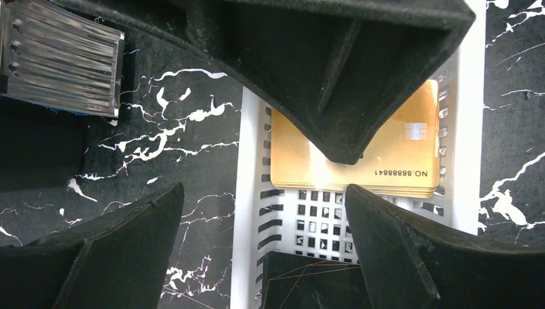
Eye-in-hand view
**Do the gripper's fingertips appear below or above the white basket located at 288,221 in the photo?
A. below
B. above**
B

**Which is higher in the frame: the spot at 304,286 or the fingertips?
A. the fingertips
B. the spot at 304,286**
A

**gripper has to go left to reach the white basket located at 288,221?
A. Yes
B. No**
B

